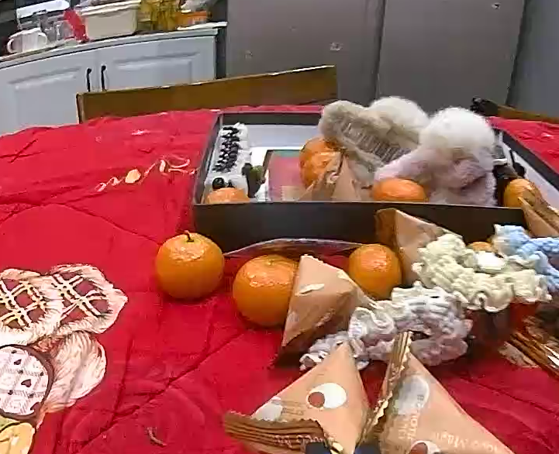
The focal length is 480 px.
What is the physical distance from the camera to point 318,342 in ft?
0.693

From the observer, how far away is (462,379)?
0.218 metres

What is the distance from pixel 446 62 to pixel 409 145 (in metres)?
1.140

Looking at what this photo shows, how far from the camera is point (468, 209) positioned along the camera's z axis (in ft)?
0.995

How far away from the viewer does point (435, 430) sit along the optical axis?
0.121m

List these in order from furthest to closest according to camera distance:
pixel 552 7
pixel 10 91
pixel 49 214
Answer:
pixel 10 91, pixel 552 7, pixel 49 214

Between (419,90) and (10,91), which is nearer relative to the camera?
(419,90)

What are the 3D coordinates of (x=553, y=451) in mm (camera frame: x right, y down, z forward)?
(124, 98, 172)

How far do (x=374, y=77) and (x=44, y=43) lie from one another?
1.291 meters

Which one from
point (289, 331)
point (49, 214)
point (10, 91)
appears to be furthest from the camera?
point (10, 91)

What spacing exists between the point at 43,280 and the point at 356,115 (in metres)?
0.269

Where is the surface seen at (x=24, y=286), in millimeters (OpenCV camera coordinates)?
(-174, 31, 288)

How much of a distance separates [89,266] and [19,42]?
182.3 cm

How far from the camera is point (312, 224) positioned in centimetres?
30.5

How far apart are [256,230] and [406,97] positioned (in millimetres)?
1242

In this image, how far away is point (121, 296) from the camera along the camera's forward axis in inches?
10.84

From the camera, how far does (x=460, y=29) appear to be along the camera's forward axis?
4.286 ft

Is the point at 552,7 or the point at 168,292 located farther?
the point at 552,7

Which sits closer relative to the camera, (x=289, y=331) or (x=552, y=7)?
(x=289, y=331)

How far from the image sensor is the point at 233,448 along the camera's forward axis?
0.183m

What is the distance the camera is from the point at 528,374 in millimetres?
219

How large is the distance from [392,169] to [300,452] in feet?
0.885

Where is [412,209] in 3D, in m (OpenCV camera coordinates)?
(0.085, -0.013, 0.300)
